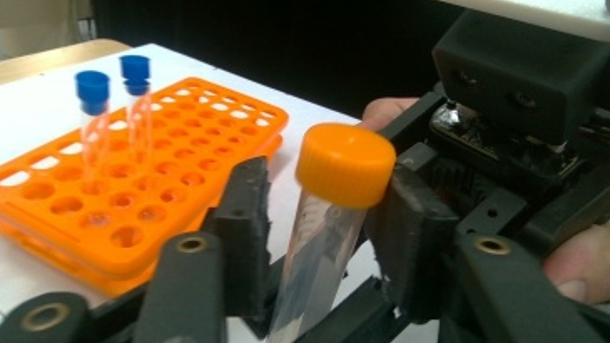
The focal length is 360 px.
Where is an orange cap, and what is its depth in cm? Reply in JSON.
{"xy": [345, 164], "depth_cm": 8.0}
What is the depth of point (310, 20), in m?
1.06
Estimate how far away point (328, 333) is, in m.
0.10
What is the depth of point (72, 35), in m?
1.64
